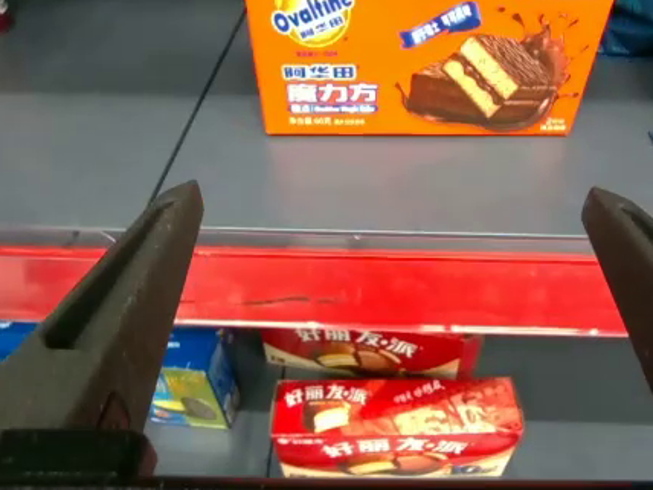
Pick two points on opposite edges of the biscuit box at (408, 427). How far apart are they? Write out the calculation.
Physical span ≈ 24.7 cm
Endpoints: (272, 430), (522, 426)
Span in pixels = √((522 - 272)² + (430 - 426)²) = 250 px
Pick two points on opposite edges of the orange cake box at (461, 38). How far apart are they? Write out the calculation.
Physical span ≈ 18.2 cm
Endpoints: (252, 38), (598, 38)
Span in pixels = 598 - 252 = 346 px
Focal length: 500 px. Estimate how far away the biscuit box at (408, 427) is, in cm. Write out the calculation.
Distance = focal length · physical span / span in pixels = 500 · 24.7 / 250 = 49.4 cm
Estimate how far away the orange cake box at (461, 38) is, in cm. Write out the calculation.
Distance = focal length · physical span / span in pixels = 500 · 18.2 / 346 = 26.3 cm
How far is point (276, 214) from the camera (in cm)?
25.2
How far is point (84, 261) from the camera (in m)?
0.235
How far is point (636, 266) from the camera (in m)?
0.100
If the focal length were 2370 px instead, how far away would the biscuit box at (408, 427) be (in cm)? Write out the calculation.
Distance = focal length · physical span / span in pixels = 2370 · 24.7 / 250 = 234.2 cm
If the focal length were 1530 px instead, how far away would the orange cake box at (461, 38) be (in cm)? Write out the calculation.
Distance = focal length · physical span / span in pixels = 1530 · 18.2 / 346 = 80.5 cm
